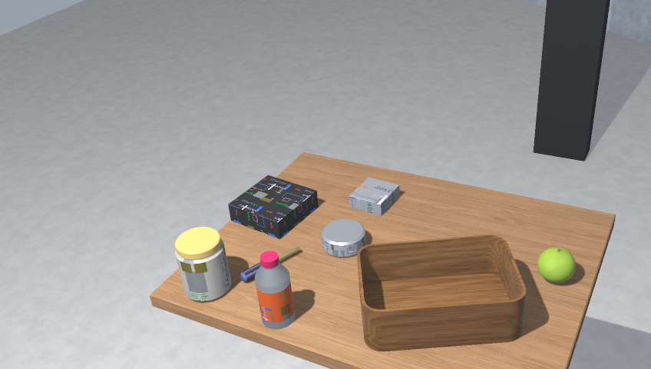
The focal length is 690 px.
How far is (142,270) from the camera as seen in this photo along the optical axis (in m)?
2.869

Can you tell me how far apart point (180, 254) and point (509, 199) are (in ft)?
2.235

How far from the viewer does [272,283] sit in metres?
1.114

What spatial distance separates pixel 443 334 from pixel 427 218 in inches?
14.02

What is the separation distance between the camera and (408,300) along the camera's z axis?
1191 millimetres

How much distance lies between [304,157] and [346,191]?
0.611 feet

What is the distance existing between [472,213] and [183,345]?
4.725 feet

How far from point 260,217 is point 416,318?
1.442 ft

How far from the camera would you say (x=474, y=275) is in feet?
4.044

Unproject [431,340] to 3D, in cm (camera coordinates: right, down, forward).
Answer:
(16.7, 24.5, 108.9)

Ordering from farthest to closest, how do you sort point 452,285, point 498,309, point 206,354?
point 206,354
point 452,285
point 498,309

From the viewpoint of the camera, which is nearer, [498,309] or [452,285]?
[498,309]

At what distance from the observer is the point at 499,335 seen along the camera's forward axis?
1.087 metres

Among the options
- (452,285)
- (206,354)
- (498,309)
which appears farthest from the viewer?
(206,354)

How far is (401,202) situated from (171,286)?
1.647 ft

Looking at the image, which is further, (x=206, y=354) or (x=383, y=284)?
(x=206, y=354)

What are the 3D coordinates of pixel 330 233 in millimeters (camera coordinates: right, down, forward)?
(10, 93, 1322)

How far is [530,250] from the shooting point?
1.283m

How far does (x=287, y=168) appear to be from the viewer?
1612 millimetres

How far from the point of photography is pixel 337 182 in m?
1.543

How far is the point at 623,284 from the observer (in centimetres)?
256.0

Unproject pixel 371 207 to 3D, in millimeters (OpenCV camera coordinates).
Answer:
(96, 48, 1421)
